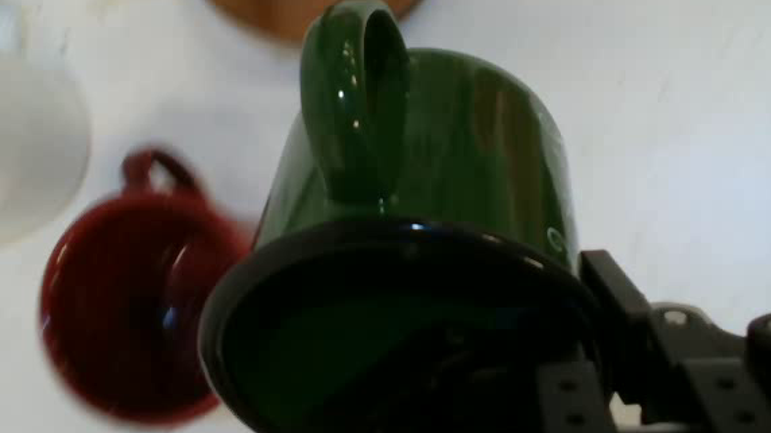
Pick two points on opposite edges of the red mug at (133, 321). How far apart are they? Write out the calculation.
Physical size ≈ 12.3 cm
Edge pixels: (114, 419), (167, 152)
Apparent size = √((167 - 114)² + (419 - 152)²) = 272 px
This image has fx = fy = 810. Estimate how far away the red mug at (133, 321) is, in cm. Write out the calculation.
Distance = focal length × physical size / apparent size = 810 × 12.3 / 272 = 36.6 cm
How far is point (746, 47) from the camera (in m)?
0.383
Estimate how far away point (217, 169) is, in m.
0.430
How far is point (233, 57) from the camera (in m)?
0.438
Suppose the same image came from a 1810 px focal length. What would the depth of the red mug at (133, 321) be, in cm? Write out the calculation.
Distance = focal length × physical size / apparent size = 1810 × 12.3 / 272 = 81.8 cm
